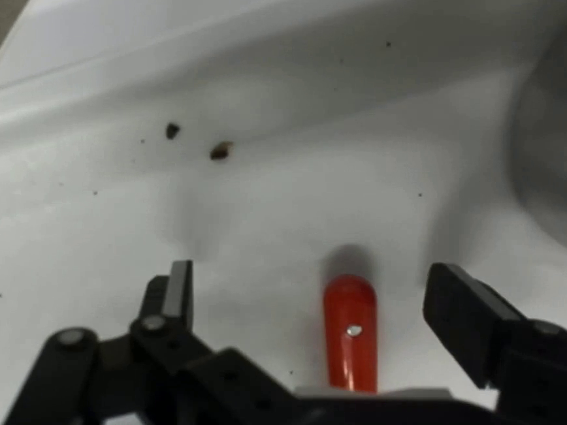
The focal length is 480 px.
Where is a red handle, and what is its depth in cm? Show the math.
Position in the image: (351, 293)
Opposite edges: (326, 334), (376, 333)
Apparent size = sqrt((376 - 326)**2 + (334 - 333)**2) = 50 px
Actual size ~ 1.7 cm
Depth = focal length * actual size / apparent size = 480 * 1.7 / 50 = 16.3 cm
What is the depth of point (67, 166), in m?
0.17
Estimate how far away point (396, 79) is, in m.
0.16
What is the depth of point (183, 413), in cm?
10.1
